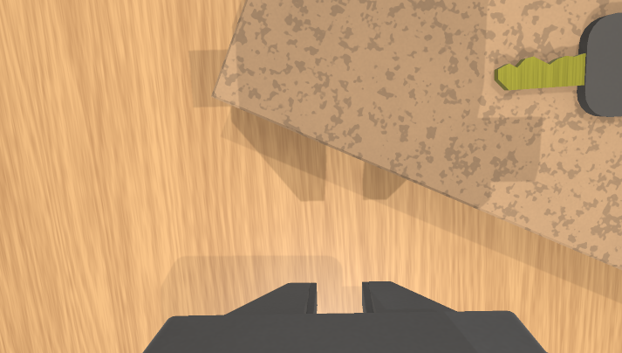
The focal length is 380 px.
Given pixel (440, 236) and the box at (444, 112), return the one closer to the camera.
The box at (444, 112) is closer.
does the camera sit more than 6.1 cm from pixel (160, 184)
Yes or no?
Yes
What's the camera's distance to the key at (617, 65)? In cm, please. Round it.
Maybe 10 cm.
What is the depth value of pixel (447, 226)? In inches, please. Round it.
About 6 in.
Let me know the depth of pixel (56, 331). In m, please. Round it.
Maybe 0.16 m.
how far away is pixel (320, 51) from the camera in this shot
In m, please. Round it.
It's roughly 0.11 m from the lens.
